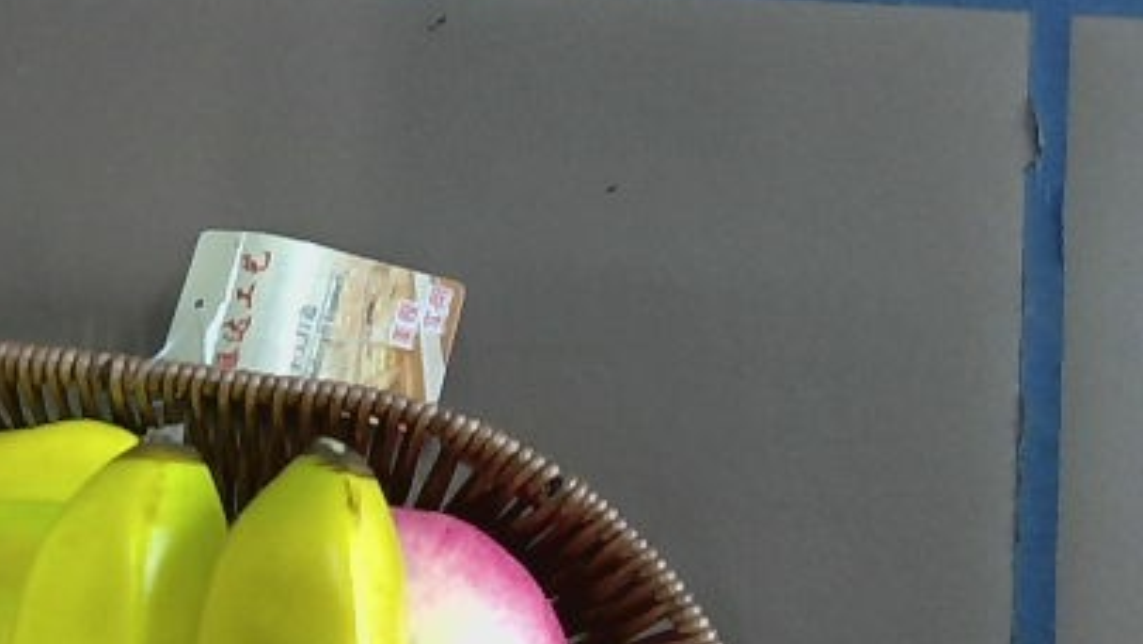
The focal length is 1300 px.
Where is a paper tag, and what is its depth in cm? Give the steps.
Position in the image: (269, 303)
Edge pixels: (184, 290), (454, 337)
Size in the image = sqrt((454 - 184)^2 + (337 - 290)^2) = 274 px
True size: about 7.2 cm
Distance = focal length * true size / size in the image = 1300 * 7.2 / 274 = 34.2 cm
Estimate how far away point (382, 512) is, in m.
0.238
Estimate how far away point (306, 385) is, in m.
0.294
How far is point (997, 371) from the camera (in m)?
0.327
